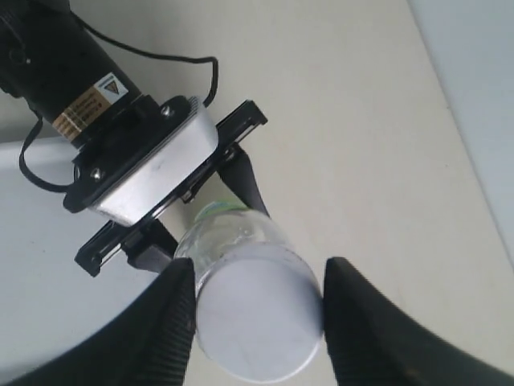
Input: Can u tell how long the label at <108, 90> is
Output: About 47 millimeters.
